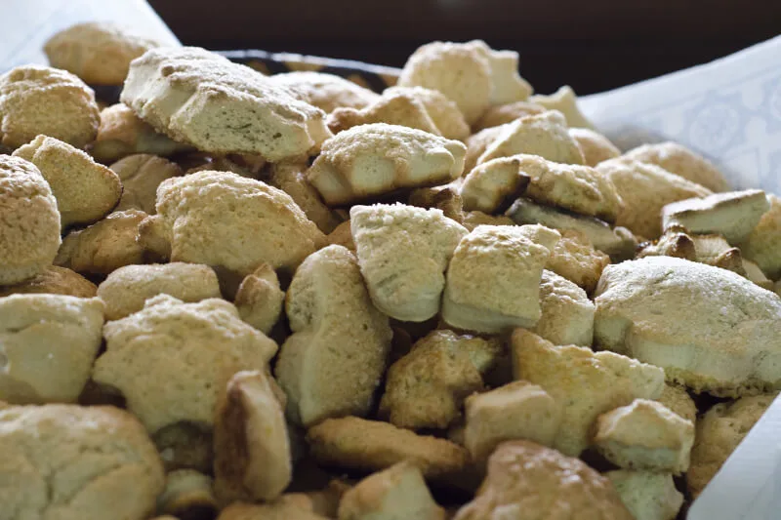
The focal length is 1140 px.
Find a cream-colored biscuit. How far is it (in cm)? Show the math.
Position in the image: (220, 105)
Edges: (128, 76), (325, 139)
Size in the image = √((325 − 128)² + (139 − 76)²) = 207 px
Real size ≈ 6.2 cm
Distance from the camera = focal length × real size / size in the image = 1140 × 6.2 / 207 = 34.1 cm
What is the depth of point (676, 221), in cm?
37.8
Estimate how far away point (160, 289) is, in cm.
29.8
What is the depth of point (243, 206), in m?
0.316
